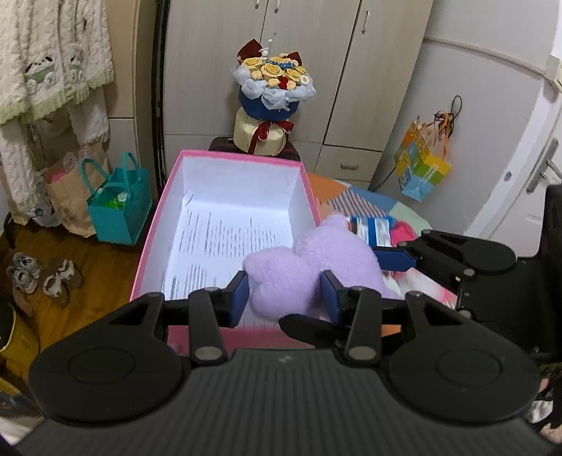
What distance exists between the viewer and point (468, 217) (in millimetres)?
727

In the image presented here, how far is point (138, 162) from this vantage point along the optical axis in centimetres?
114.2

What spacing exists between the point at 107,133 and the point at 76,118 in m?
0.20

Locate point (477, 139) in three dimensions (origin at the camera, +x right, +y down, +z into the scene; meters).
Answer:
(0.663, -0.263, 0.684)

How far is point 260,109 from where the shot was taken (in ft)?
2.52

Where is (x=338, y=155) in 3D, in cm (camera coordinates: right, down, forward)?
(27.1, -30.0, 124.2)

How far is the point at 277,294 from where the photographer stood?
5.81 inches

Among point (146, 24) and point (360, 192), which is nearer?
point (360, 192)

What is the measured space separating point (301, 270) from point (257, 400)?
0.11m

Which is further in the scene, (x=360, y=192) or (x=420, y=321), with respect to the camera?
(x=360, y=192)

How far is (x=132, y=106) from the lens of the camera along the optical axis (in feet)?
3.18

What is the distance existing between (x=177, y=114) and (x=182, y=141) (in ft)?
0.42

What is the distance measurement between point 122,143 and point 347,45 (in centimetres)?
111.7

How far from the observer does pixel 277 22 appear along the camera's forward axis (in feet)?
2.55

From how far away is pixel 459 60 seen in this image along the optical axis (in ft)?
2.37

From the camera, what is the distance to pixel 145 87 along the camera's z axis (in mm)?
999

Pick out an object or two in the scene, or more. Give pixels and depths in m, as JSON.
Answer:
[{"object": "printed paper sheet", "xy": [225, 239], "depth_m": 0.426}, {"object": "purple plush toy", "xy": [309, 267], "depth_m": 0.158}, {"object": "floor", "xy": [88, 267], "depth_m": 1.004}, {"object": "pink cardboard box", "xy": [155, 225], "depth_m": 0.291}]

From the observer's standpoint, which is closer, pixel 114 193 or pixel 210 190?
pixel 210 190
